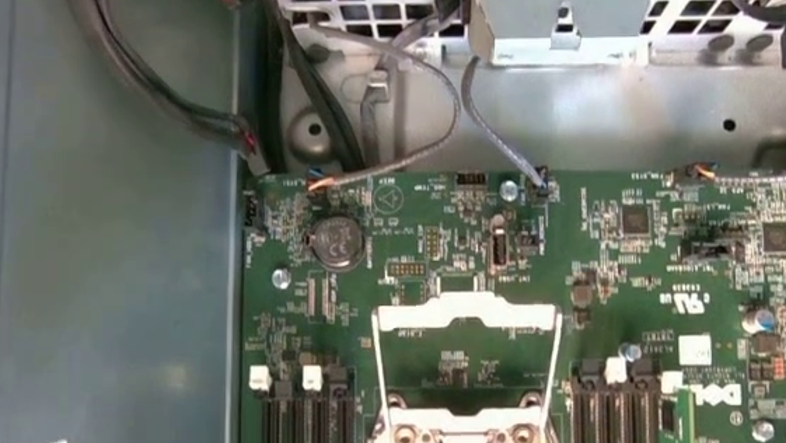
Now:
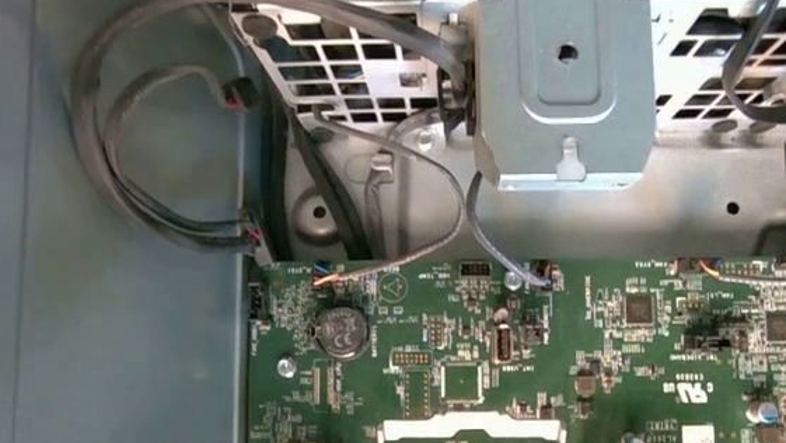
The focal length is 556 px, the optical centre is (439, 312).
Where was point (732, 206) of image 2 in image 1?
[728, 123]
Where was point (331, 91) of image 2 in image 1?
out of view
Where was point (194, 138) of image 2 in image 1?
[187, 28]
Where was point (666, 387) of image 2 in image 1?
[662, 298]
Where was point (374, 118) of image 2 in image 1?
[370, 32]
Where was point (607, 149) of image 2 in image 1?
[602, 15]
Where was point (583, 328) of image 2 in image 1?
[579, 239]
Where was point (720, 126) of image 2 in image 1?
[717, 43]
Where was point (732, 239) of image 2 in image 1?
[728, 154]
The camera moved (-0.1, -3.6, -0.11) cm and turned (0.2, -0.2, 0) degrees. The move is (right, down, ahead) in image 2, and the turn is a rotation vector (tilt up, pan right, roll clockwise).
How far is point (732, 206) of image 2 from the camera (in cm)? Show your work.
Match in image 1: (728, 123)
Lens distortion: small
Corrected for the turn = (728, 123) rotated by (-0.2, 0.2, 0) degrees = (730, 125)
Parallax in y = 125 - 206 = -81 px
Pixels from centre = 125 - 312 = -187 px
Depth = (focal length * move down - pixels from centre * move ahead) / parallax = (556 * (-3.6) - (-187) * (-0.11)) / (-81) = (-2001.6 - 20.57) / (-81) = -2022.17 / (-81) = 25.0 cm
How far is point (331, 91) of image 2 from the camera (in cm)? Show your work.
Match in image 1: out of view, so can't triangulate
Depth ~ 21.5 cm
